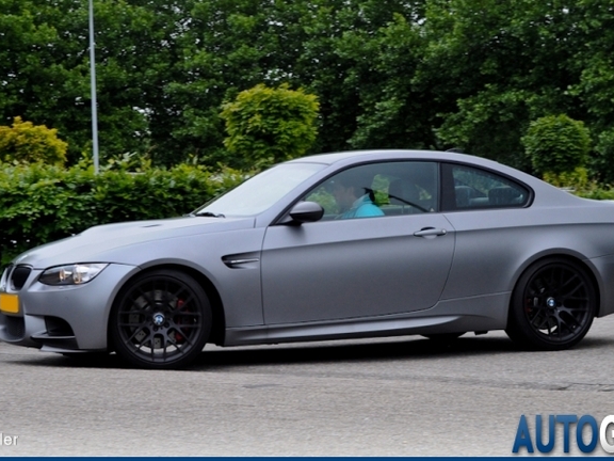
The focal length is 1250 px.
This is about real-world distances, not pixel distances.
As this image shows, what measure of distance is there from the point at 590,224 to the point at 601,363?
4.32ft

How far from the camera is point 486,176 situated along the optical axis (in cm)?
971

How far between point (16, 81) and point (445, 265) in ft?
128

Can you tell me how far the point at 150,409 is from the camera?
691 cm

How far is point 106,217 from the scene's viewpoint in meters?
12.7

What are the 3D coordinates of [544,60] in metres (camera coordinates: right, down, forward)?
(8.34, -5.98, 43.86)

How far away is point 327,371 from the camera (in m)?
8.68

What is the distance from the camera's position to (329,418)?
6605 mm

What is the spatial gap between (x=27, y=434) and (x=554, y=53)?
39.3m

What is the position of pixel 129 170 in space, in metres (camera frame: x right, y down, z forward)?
(-2.13, -0.72, 15.00)

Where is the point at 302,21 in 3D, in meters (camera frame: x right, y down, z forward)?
(-0.19, -8.17, 48.97)

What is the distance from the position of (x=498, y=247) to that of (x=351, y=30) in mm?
39532

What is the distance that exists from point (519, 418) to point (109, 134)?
41.5 metres

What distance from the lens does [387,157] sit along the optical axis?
9.44 meters

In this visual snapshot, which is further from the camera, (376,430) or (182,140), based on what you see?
(182,140)

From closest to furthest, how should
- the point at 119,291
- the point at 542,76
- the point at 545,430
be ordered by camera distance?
the point at 545,430, the point at 119,291, the point at 542,76

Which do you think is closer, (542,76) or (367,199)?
(367,199)

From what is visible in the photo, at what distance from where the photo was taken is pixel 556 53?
143ft

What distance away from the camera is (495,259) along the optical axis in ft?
30.8

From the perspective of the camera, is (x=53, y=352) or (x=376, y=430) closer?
(x=376, y=430)

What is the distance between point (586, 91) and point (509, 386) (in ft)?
113

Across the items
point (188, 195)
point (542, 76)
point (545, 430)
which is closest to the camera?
point (545, 430)

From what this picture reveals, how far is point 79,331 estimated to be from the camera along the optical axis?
8491 mm
